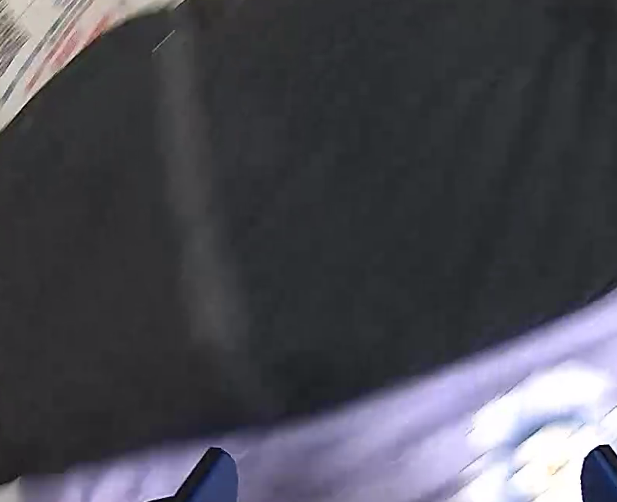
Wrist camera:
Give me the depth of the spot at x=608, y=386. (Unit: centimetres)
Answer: 24.0 centimetres
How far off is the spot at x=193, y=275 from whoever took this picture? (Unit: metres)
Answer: 0.204 metres
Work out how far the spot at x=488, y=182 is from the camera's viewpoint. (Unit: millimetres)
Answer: 188 millimetres
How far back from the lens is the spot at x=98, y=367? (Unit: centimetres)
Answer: 20.8 centimetres
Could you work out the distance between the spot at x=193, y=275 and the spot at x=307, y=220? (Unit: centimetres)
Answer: 5.5 centimetres
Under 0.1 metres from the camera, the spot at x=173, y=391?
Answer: no
